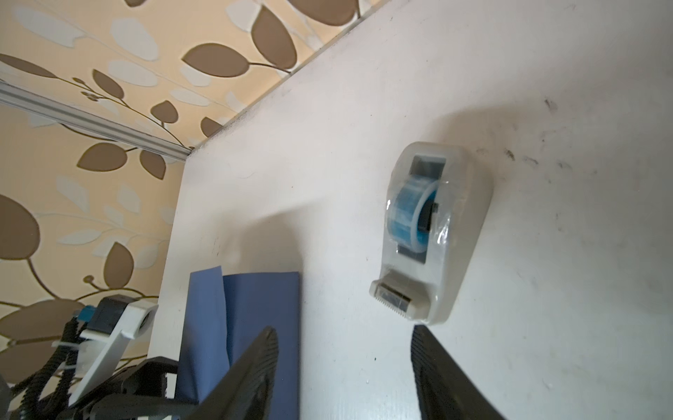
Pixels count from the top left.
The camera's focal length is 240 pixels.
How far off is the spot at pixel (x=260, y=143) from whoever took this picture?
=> 41.6 centimetres
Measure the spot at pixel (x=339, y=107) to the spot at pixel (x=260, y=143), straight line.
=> 18.8 centimetres
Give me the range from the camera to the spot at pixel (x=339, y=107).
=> 29.5 centimetres
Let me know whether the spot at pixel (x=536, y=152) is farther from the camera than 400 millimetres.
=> No
